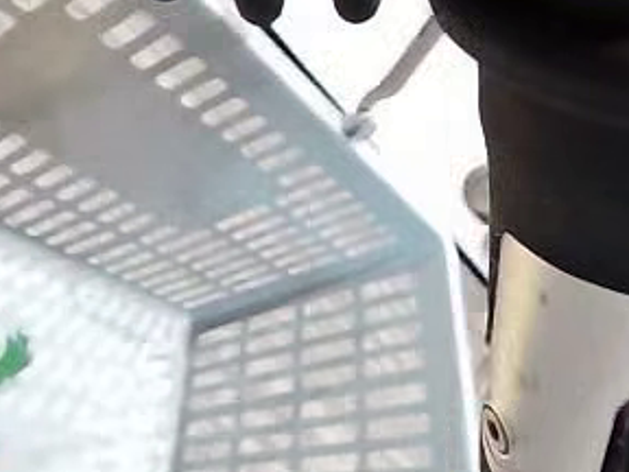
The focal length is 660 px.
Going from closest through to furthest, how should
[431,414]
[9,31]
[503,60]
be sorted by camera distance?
1. [503,60]
2. [9,31]
3. [431,414]

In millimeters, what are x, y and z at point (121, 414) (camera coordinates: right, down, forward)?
(-102, 93, 364)

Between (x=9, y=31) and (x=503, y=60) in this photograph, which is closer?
(x=503, y=60)

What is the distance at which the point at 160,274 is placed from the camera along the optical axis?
0.38 metres

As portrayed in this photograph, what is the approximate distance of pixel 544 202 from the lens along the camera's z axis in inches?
3.56

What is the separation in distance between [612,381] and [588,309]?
19mm

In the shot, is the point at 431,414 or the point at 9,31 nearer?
the point at 9,31

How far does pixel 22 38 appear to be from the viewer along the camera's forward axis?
23.7 cm

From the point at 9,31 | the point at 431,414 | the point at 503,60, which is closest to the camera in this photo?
the point at 503,60

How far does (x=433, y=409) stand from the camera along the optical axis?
1.027 ft

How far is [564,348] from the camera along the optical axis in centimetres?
11.1

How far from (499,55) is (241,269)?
31.9cm

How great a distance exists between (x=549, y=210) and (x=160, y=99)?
210mm

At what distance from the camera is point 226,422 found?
1.246 feet

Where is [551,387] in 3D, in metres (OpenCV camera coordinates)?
(0.043, 0.027, 0.121)

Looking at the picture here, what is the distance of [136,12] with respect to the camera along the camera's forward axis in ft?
0.75

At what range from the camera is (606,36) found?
0.06 meters

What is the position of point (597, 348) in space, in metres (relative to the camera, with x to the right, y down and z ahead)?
(0.045, 0.018, 0.107)

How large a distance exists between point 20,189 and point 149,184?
5.9 cm

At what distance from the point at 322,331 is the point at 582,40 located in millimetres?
313

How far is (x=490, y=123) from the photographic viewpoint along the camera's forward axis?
8.7cm

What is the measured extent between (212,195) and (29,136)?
87 mm
